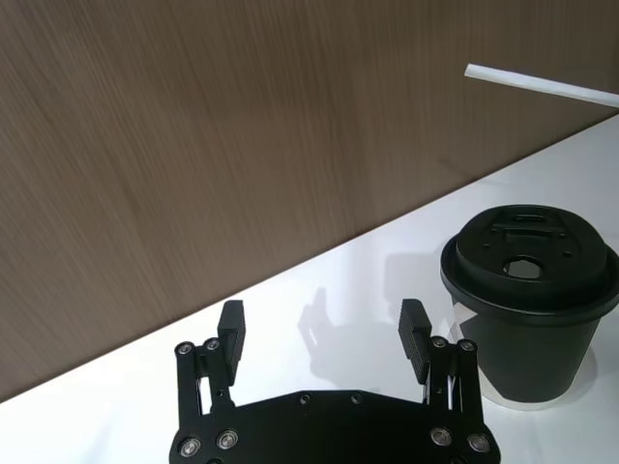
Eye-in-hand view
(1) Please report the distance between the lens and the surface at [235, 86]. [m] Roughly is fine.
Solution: 0.33
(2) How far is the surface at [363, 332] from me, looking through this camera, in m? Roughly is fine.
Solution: 0.33
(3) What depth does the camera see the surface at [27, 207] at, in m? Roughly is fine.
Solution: 0.30
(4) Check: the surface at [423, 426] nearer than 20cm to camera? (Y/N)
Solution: Y.
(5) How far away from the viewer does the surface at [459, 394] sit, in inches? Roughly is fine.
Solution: 6
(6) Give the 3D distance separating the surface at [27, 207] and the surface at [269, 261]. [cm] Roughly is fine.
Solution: 22
